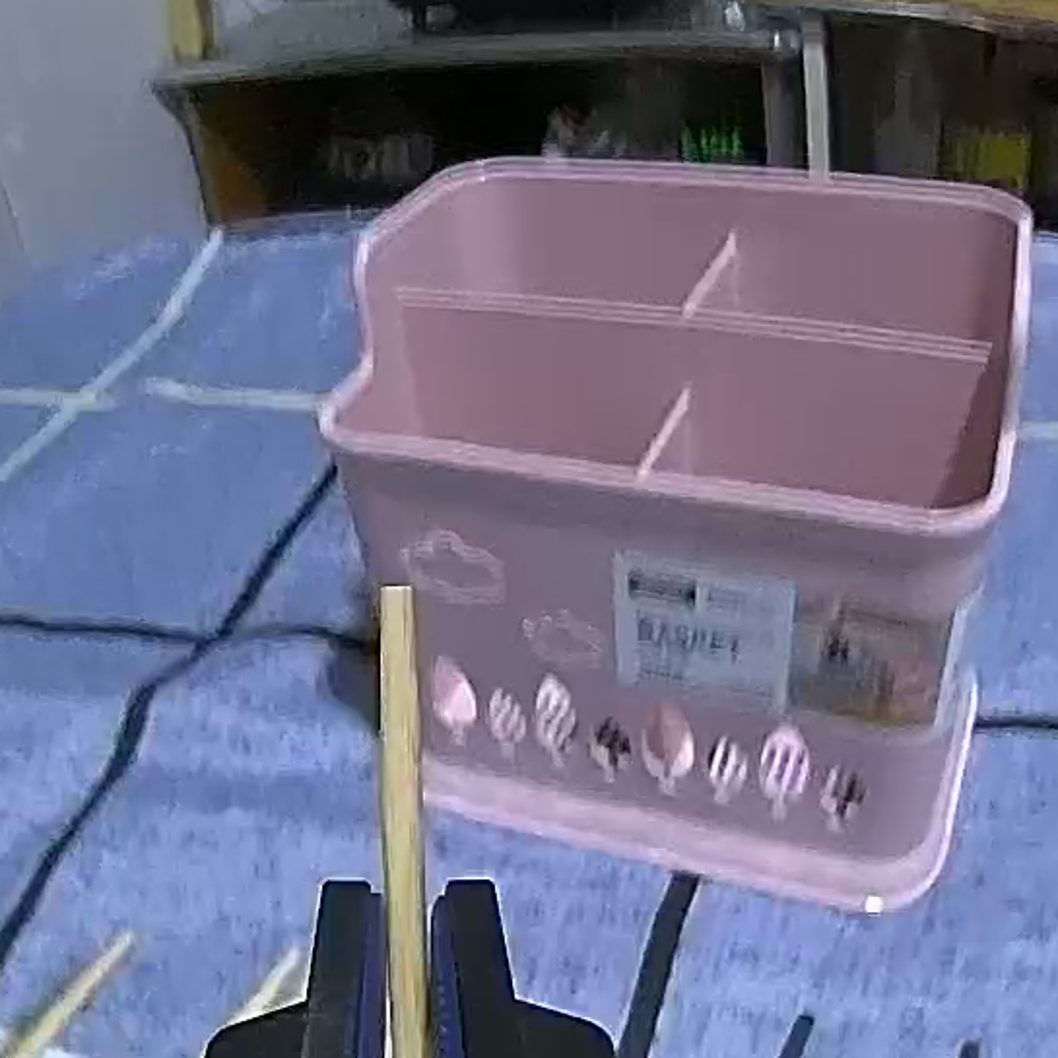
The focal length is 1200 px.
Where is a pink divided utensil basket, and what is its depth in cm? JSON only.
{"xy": [686, 503], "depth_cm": 22.0}
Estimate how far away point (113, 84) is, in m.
1.243
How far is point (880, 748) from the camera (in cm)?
23.7
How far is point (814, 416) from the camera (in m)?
0.245
